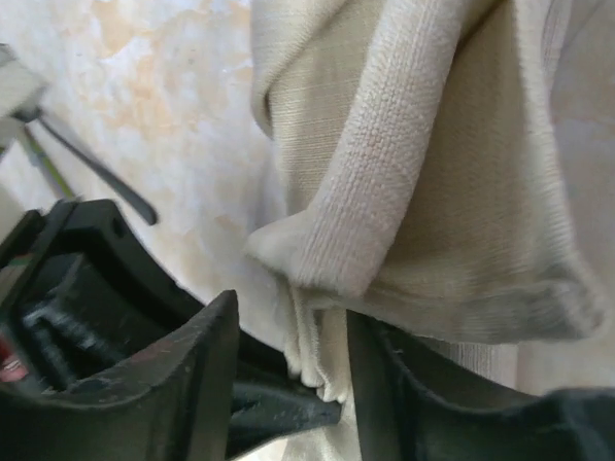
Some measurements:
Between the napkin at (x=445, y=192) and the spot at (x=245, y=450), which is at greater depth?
the spot at (x=245, y=450)
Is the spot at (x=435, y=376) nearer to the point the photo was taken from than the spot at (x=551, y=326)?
yes
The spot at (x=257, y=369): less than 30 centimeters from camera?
yes
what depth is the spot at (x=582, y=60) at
10.5 centimeters
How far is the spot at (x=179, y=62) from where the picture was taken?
20.2 centimeters
